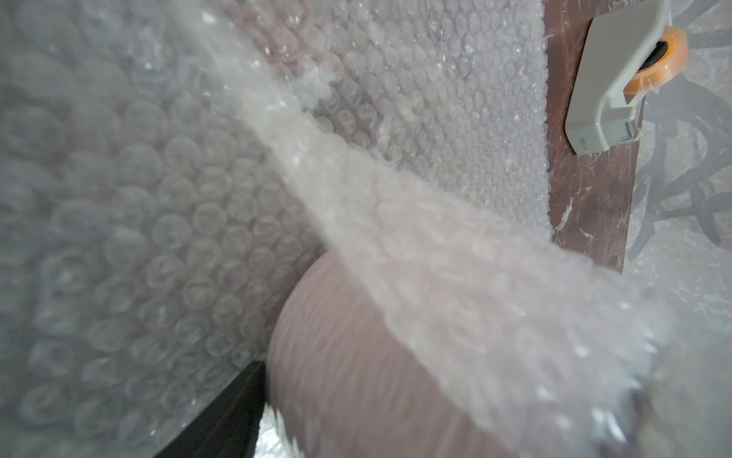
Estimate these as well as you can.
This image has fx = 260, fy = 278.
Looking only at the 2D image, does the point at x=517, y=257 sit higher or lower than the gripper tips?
The point at x=517, y=257 is higher in the 2D image.
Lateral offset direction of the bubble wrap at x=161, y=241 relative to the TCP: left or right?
I'd say left.
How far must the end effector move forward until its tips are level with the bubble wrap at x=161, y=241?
Roughly 0.007 meters.
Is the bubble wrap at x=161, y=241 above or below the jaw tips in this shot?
The bubble wrap at x=161, y=241 appears above the jaw tips in the shot.
